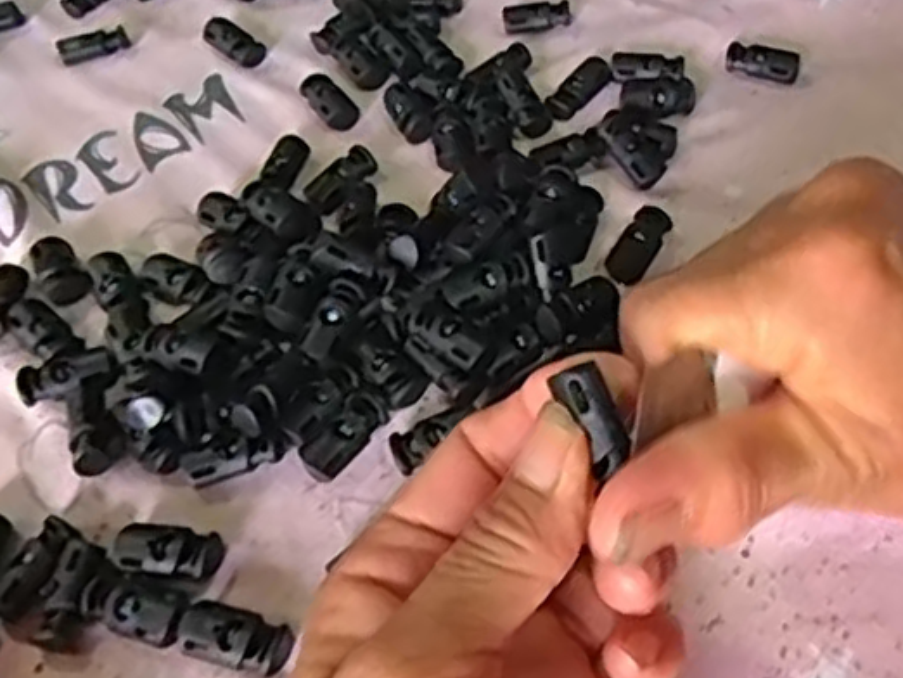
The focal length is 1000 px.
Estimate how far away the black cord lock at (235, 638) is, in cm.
25.8
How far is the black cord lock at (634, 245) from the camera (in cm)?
33.1
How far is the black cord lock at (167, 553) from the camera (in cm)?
27.5
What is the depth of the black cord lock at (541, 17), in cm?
41.1
